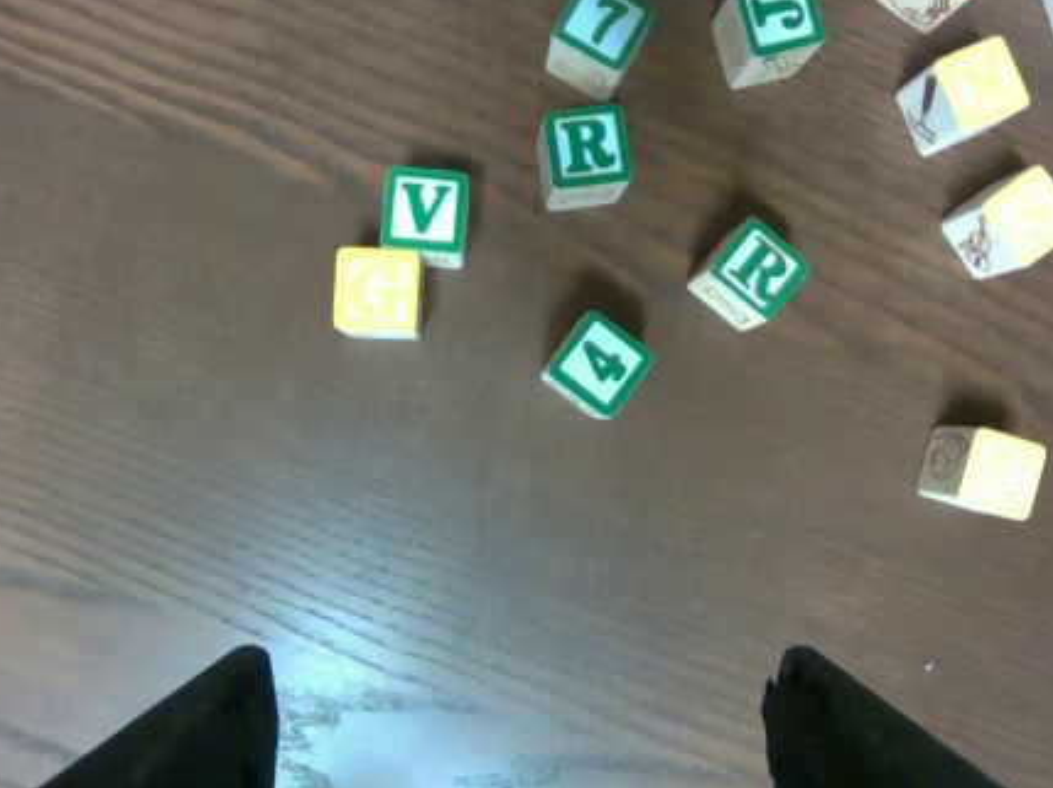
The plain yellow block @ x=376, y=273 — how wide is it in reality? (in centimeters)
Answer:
Roughly 3.1 cm.
